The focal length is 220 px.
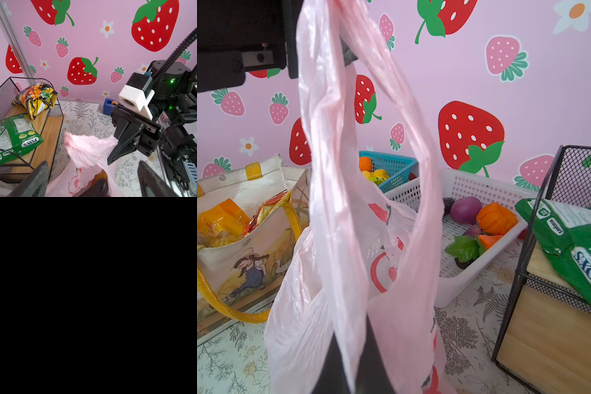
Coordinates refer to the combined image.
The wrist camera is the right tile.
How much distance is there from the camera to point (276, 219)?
1.117 ft

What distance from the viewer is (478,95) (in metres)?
0.56

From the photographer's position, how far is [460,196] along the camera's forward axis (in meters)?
0.65

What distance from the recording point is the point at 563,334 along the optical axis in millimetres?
301

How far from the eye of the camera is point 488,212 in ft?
1.77

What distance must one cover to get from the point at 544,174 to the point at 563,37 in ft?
0.77

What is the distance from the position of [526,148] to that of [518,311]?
13.87 inches

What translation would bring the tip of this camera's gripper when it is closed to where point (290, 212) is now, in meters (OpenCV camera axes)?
(-0.155, -0.024, 0.251)

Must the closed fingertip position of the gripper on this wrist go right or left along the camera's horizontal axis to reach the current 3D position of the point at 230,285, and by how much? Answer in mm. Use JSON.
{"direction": "left", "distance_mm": 255}

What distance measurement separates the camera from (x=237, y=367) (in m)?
0.31

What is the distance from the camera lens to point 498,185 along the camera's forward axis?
0.58m

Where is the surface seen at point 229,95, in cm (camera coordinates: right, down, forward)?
(-49.8, -28.8, 58.0)

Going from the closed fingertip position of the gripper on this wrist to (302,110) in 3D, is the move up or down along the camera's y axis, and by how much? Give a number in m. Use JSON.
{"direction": "up", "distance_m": 0.078}

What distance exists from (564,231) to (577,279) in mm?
47

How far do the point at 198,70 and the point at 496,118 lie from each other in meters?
0.57

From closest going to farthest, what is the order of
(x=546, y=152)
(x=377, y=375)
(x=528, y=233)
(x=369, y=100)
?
(x=377, y=375) → (x=528, y=233) → (x=546, y=152) → (x=369, y=100)

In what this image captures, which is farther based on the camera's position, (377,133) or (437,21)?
(377,133)

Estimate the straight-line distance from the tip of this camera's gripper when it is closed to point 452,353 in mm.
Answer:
325

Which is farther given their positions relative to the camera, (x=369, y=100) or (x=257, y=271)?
(x=369, y=100)

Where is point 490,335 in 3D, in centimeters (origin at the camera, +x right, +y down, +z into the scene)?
(14.3, 20.0, 38.0)

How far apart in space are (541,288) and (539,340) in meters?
0.08

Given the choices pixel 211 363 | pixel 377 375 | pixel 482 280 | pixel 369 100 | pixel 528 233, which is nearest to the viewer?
pixel 377 375

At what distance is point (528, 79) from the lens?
49.0 centimetres

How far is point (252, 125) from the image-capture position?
649mm

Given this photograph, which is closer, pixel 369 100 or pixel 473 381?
pixel 473 381

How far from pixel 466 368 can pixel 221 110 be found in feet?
2.66

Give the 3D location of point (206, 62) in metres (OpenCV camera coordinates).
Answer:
(-0.113, -0.077, 0.112)
